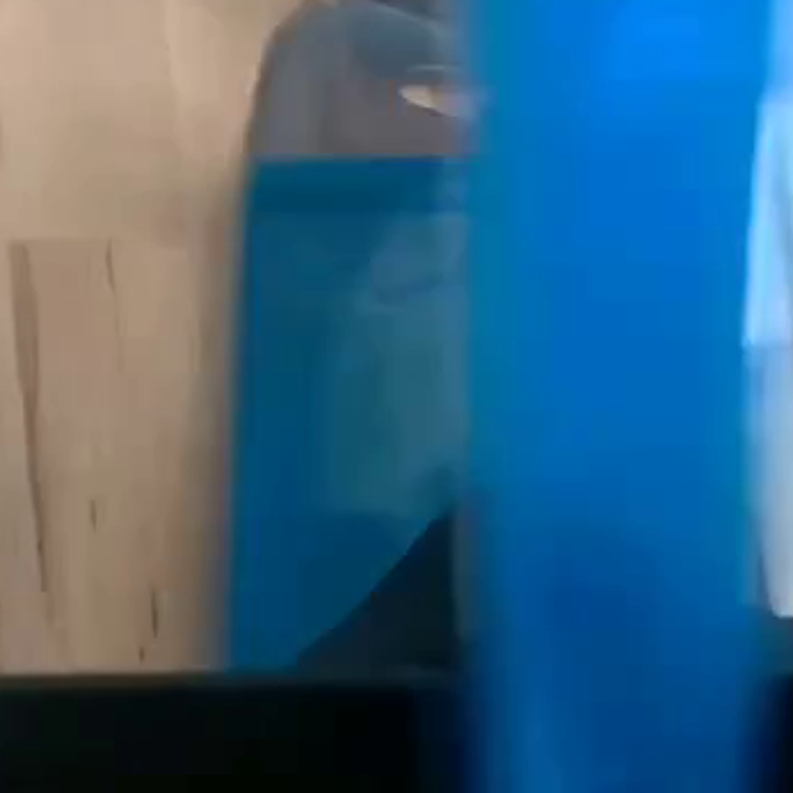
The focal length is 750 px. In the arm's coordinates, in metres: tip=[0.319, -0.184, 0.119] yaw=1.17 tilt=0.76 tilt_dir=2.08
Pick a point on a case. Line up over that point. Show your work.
Case: pixel (613, 362)
Where the gripper would land: (273, 525)
Offset right in the image ≈ -0.021 m (as if seen from straight overhead; perspective puts the point's pixel right of the landing spot)
Offset up in the image ≈ 0.011 m
Image right, in the arm's axes = (cos(yaw), sin(yaw)) = (cos(1.17), sin(1.17)) = (0.390, 0.921)
Image up, in the arm's axes = (-sin(yaw), cos(yaw)) = (-0.921, 0.390)
Move = offset right × image right + offset up × image up = -0.021 × (0.390, 0.921) + 0.011 × (-0.921, 0.390) = (-0.018, -0.015) m
Goal = tip + move = (0.319, -0.184) + (-0.018, -0.015) = (0.301, -0.199) m
Length of the move = √((-0.018)² + (-0.015)²) = 0.023 m
Lined up to begin with (within 0.02 m)? 0.023 ≥ 0.02, so no
